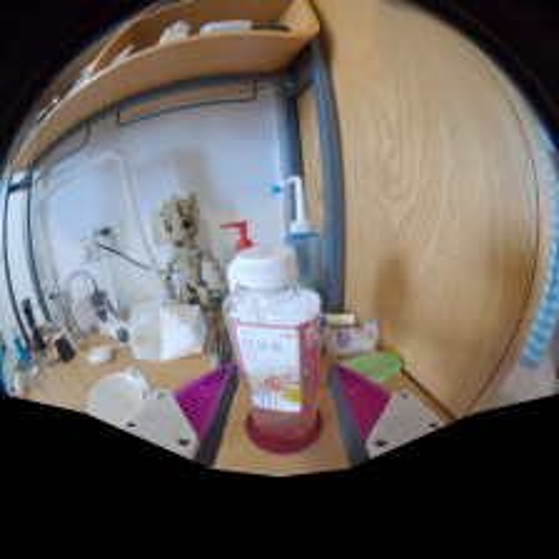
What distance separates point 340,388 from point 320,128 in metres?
0.349

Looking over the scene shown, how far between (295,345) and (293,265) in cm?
4.8

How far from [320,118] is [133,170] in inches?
16.55

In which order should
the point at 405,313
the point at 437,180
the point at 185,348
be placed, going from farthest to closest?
the point at 185,348 → the point at 405,313 → the point at 437,180

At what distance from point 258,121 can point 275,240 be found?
0.310m

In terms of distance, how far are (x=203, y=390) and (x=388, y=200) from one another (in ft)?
0.893

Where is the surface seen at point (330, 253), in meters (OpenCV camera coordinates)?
(0.084, -0.042, 0.356)

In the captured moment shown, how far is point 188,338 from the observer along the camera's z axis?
0.985 feet

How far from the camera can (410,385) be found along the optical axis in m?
0.221

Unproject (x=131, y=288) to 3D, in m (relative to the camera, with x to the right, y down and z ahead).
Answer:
(-0.382, 0.024, 0.464)

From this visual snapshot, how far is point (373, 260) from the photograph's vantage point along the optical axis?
293 mm

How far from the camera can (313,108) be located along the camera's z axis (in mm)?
329

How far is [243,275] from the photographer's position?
12.6 centimetres

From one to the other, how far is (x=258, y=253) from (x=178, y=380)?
0.825 ft

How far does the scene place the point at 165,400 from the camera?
8.6 centimetres

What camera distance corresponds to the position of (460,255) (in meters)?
0.152

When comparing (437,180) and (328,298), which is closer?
(437,180)

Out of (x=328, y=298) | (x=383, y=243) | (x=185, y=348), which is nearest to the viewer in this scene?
(x=383, y=243)

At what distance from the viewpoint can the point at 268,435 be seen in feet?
0.618

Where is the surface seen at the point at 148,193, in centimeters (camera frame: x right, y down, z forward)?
(-30.4, -19.7, 40.8)

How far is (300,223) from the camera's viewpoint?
358 millimetres

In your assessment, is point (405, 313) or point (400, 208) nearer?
point (400, 208)
